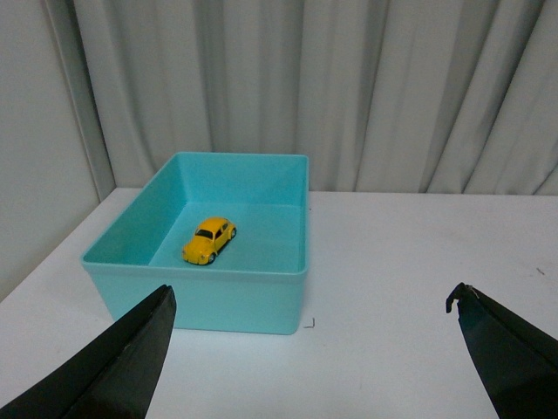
the pale wall panel seen at x=39, y=131 depth estimate = 0.508 m
3D distance between the pale wall panel seen at x=39, y=131 and the spot at pixel x=280, y=266 = 0.406 m
camera range to the spot at pixel x=498, y=326 = 0.082 m
measured depth of the spot at pixel x=280, y=266 = 0.503 m
deeper of the spot at pixel x=85, y=313 and the spot at pixel x=506, y=112 = the spot at pixel x=506, y=112
the spot at pixel x=257, y=233 distance to camera = 0.576 m
